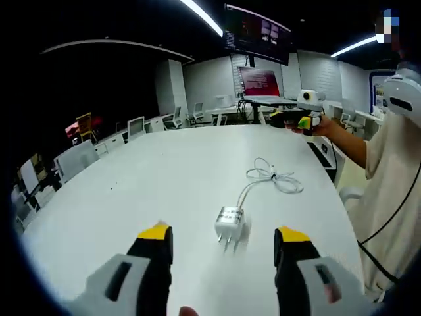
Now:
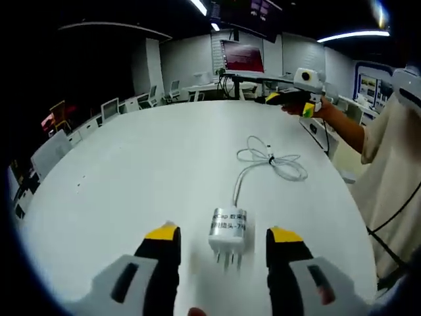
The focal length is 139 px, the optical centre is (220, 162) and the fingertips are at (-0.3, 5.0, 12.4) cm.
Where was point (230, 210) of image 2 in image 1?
[232, 208]
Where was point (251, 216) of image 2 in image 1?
[249, 217]
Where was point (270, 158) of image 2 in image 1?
[272, 175]
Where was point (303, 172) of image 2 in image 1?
[299, 186]
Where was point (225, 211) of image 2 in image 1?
[229, 208]
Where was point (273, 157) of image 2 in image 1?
[275, 174]
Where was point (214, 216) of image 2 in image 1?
[221, 211]
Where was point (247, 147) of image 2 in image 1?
[254, 167]
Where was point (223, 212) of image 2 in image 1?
[227, 209]
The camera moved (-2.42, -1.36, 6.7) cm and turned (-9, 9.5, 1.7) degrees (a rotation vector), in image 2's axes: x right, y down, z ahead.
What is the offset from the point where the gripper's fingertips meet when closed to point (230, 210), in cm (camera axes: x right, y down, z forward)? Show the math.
In image 1: (232, 208)
Lens distortion: small
With the camera's turn undone = (232, 208) rotated by (9, -9.5, -1.7) degrees = (210, 185)
Disparity in y = 185 - 210 = -25 px
Pixels from centre = 185 - 162 = 23 px
Depth = (focal length * move down - pixels from centre * move ahead) / disparity = (139 * (-1.36) - 23 * 6.7) / (-25) = (-189.04 - 154.1) / (-25) = -343.14 / (-25) = 13.7 cm
Right of the camera ≈ 1.0 cm
Down from the camera ≈ 4.9 cm
From the fingertips = (right, down, depth) - fingertips = (1.0, 4.9, 13.7) - (-0.3, 5.0, 12.4) = (1.3, -0.1, 1.3) cm
Between the fingers? maybe
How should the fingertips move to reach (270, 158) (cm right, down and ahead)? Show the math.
In image 1: (272, 175)
Lens distortion: too large to triangulate
Depth ≈ 24.9 cm
Right of the camera ≈ 9.3 cm
Down from the camera ≈ -0.8 cm
From the fingertips = (right, down, depth) - fingertips = (9.3, -0.8, 24.9) - (-0.3, 5.0, 12.4) = (9.6, -5.8, 12.5) cm
Between the fingers? no
